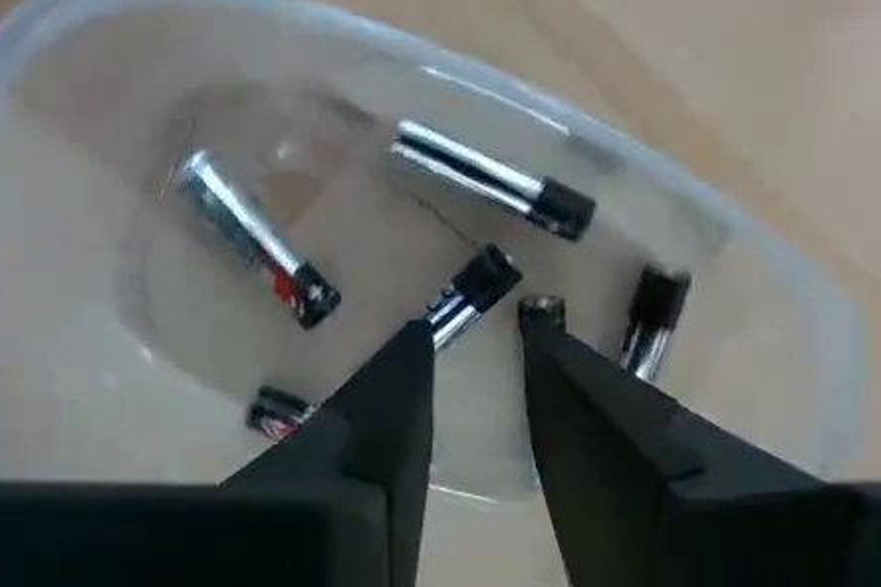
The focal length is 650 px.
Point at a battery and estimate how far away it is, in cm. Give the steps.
Position in the image: (231, 213)
Opposite edges: (183, 161), (326, 315)
Apparent span = √((326 - 183)² + (315 - 161)²) = 210 px
True span ≈ 4.5 cm
Depth = focal length × true span / apparent span = 650 × 4.5 / 210 = 13.9 cm
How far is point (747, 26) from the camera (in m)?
0.128
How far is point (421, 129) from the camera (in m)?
0.134
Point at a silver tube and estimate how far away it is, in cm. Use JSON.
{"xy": [526, 187], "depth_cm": 13.6}
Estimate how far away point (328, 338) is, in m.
0.146
